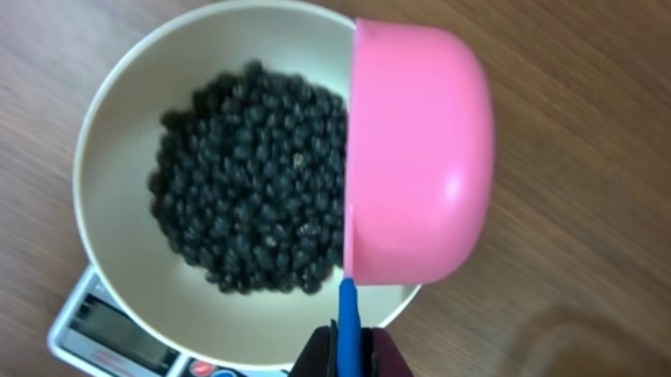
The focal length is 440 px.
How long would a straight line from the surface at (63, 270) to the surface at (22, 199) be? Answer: 0.052 meters
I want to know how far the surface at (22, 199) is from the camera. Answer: 0.288 meters
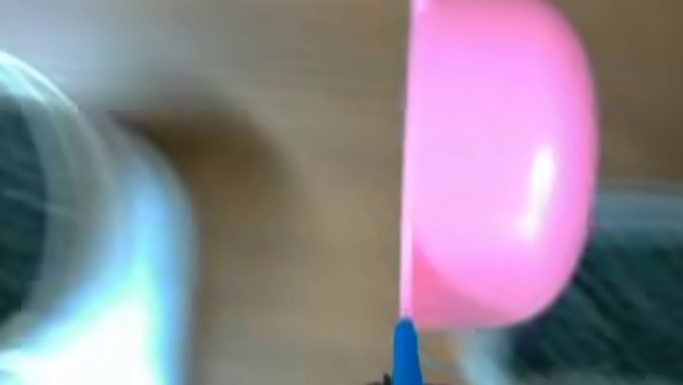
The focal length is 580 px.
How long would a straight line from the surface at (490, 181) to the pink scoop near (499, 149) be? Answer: 0.006 meters
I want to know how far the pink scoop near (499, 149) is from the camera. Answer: 0.103 meters
